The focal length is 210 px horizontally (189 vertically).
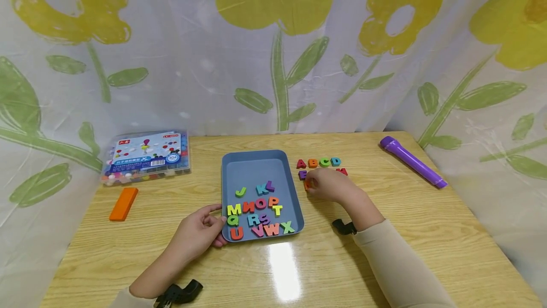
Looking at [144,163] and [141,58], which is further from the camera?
[144,163]

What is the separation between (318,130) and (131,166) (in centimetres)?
57.6

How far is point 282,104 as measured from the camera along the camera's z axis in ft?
1.98

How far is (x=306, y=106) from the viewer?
0.63m

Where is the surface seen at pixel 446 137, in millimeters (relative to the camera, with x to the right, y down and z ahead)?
(523, -61, 651)

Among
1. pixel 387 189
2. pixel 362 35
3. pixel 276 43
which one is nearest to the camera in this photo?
pixel 276 43

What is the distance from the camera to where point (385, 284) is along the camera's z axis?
392mm

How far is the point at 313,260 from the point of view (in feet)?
1.55

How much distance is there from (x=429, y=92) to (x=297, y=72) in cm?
47.5

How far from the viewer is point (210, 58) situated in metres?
0.44

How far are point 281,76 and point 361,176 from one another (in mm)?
395

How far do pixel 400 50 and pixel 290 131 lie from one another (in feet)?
1.30

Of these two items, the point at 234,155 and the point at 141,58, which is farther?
the point at 234,155

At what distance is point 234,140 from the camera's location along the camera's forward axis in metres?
0.70

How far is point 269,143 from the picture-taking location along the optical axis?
699 mm

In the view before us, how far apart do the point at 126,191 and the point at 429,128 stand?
3.073ft

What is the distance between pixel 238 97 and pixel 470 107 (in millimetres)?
630

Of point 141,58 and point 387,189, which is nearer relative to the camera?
point 141,58

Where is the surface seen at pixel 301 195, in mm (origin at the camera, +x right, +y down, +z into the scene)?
(59, 128, 584)

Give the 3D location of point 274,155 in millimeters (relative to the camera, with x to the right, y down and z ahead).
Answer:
(-17, 4, 641)

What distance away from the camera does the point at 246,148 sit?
0.68m

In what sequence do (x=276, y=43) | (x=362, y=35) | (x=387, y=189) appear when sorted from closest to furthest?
1. (x=276, y=43)
2. (x=362, y=35)
3. (x=387, y=189)

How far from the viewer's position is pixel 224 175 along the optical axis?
1.961 feet
